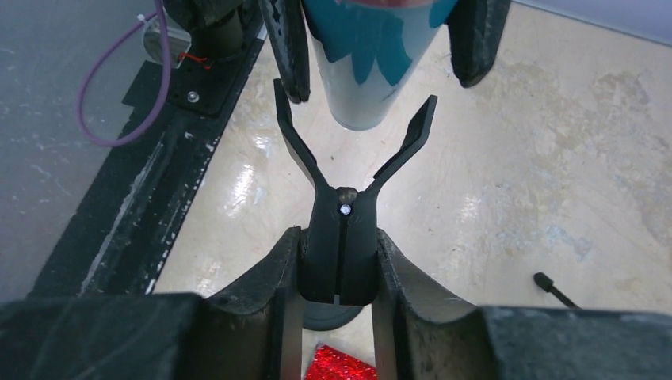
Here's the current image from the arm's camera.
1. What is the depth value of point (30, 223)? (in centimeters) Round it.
The camera is 36 centimeters from point (30, 223).
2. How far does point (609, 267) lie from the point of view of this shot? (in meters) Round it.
The camera is 0.40 meters from point (609, 267).
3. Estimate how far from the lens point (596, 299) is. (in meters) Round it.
Roughly 0.39 meters from the viewpoint.
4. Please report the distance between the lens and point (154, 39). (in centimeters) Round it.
Estimated at 44 centimeters.
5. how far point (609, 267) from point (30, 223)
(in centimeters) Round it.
Around 65 centimeters.
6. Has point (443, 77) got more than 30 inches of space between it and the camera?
No
